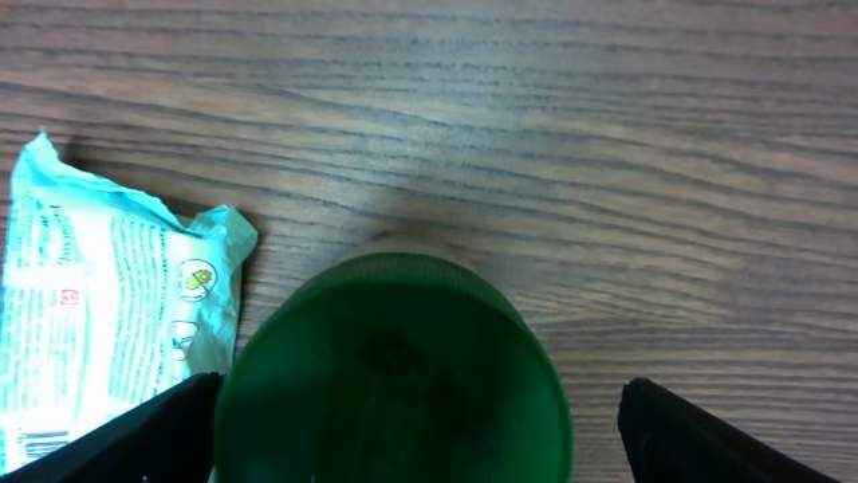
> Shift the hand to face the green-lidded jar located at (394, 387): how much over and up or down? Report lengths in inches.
left by 0.2 inches and up by 0.5 inches
